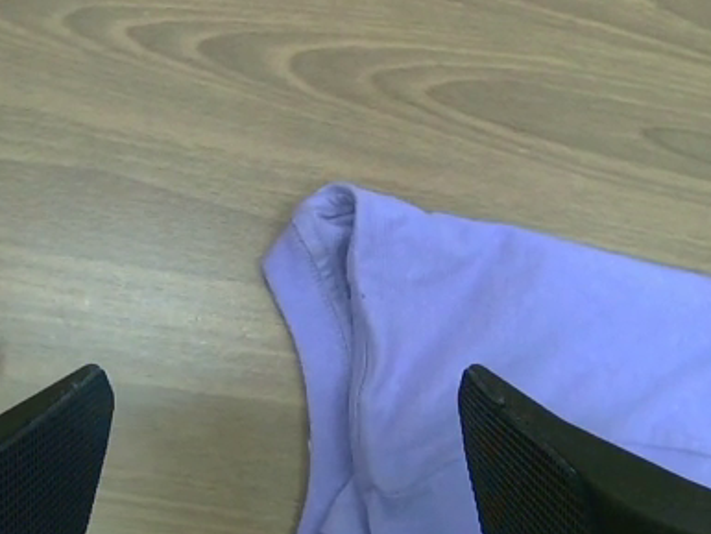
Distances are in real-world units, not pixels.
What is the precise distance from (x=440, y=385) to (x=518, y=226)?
2.96 inches

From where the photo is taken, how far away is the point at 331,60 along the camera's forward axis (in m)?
0.290

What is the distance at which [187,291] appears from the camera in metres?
0.264

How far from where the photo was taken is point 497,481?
125 mm

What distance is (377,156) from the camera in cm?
28.8

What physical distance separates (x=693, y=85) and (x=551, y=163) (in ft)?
0.257

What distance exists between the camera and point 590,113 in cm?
31.1

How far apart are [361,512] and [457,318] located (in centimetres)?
7.8

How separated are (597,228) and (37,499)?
0.820 ft

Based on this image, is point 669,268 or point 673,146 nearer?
point 669,268

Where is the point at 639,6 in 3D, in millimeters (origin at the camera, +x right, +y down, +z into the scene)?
(123, -113, 325)

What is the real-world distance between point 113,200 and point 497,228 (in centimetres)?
14.5

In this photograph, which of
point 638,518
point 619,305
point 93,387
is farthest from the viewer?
point 619,305

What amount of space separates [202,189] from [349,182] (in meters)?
0.057

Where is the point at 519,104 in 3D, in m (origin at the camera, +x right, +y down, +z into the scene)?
(0.067, -0.067, 0.305)

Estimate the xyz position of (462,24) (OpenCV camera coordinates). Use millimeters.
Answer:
(44, -100, 305)

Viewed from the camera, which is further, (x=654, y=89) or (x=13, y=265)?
(x=654, y=89)

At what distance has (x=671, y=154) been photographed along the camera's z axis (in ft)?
1.037

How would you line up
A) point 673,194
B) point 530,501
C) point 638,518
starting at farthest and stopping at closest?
1. point 673,194
2. point 530,501
3. point 638,518

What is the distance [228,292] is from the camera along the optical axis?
26.7cm

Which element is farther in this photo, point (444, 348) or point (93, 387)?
point (444, 348)

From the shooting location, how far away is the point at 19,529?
0.333ft

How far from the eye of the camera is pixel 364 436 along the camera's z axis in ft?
0.848
